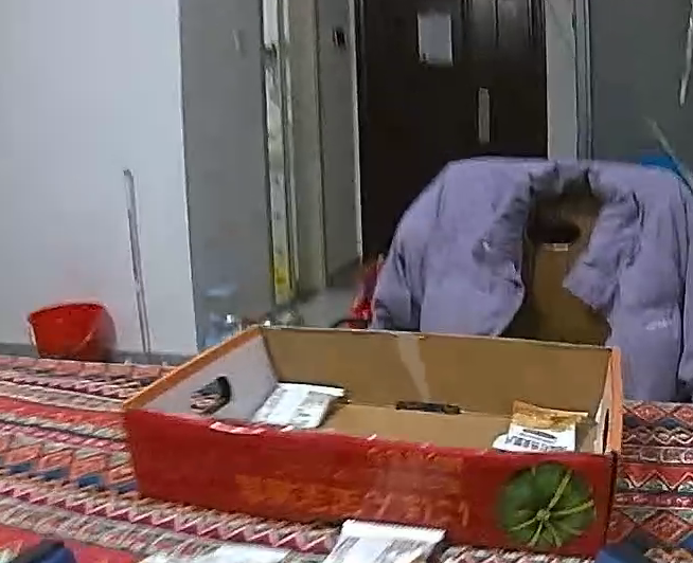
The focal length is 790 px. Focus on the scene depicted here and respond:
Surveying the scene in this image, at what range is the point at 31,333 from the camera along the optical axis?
3.321 metres

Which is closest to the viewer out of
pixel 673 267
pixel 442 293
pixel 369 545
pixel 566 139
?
pixel 369 545

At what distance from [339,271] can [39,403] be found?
4.136 metres

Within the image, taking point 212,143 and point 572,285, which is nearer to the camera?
point 572,285

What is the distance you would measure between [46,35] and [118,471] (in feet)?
9.424

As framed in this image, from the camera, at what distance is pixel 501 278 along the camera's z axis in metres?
1.281

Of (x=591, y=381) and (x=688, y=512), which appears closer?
(x=688, y=512)

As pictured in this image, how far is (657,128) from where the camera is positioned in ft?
9.350

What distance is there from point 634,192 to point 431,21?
3812mm

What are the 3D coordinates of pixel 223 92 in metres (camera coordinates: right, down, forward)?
(-0.517, -0.805, 3.250)

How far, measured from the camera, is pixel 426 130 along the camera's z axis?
4.877 m

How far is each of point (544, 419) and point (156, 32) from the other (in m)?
2.630

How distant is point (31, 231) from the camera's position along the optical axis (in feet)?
10.501

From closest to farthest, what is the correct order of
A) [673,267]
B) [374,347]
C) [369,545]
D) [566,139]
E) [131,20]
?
[369,545], [374,347], [673,267], [131,20], [566,139]

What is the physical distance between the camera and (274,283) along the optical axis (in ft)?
12.824

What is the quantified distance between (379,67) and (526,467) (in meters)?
4.676

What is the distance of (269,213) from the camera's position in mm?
3794

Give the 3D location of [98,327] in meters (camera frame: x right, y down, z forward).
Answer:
(-1.004, 0.175, 3.083)

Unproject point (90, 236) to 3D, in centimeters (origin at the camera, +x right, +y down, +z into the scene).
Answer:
(-104.6, -19.8, 312.4)

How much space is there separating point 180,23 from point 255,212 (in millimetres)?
1054

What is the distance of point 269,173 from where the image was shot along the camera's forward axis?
379.5cm

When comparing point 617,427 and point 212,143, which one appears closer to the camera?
point 617,427

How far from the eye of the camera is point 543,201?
50.62 inches
